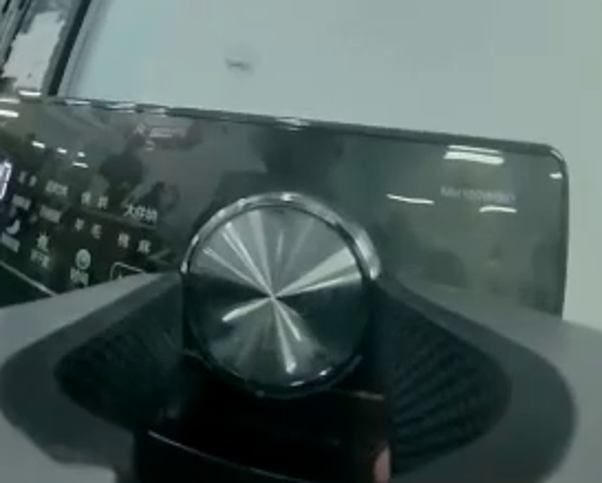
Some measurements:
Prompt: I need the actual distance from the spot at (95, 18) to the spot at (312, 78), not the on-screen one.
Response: 154.6 cm

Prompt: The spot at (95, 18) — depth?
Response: 140.4 cm

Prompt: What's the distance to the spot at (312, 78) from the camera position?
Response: 85.3 cm

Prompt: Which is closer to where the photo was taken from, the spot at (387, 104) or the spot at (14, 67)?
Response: The spot at (387, 104)

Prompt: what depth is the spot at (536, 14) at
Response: 68.9 cm

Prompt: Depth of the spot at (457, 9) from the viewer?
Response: 73.8 cm

